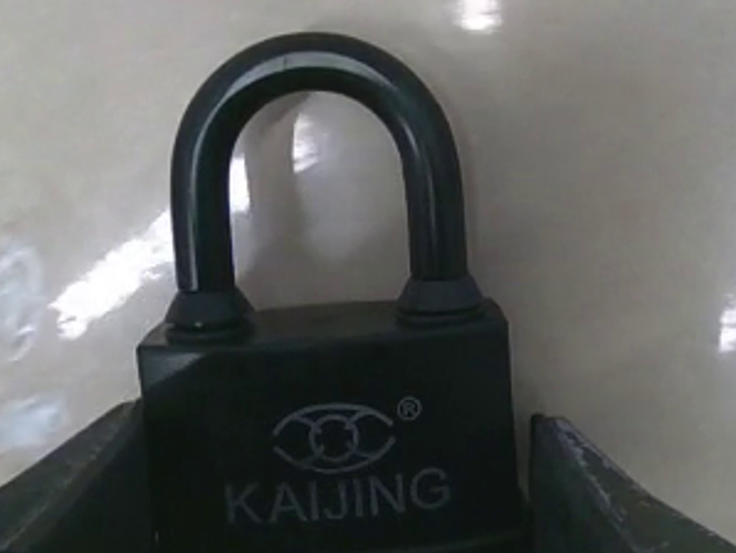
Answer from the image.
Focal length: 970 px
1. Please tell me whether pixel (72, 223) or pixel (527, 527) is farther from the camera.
pixel (72, 223)
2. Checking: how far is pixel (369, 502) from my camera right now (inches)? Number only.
5
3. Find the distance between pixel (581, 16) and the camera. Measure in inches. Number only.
5
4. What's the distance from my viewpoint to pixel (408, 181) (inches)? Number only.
5
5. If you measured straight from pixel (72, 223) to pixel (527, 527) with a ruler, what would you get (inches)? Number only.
3
